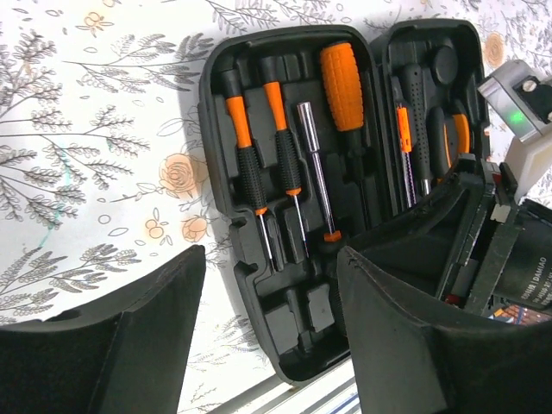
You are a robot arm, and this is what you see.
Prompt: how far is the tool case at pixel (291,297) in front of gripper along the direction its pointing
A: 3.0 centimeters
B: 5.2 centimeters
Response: A

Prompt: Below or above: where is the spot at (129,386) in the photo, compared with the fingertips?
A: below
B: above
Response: A

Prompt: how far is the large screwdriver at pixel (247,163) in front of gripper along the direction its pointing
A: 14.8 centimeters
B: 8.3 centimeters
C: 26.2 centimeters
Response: B

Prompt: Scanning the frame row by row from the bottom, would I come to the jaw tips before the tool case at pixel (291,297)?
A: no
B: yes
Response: A

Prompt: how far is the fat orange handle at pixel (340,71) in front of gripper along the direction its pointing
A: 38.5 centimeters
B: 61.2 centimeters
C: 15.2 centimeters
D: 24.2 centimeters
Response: C

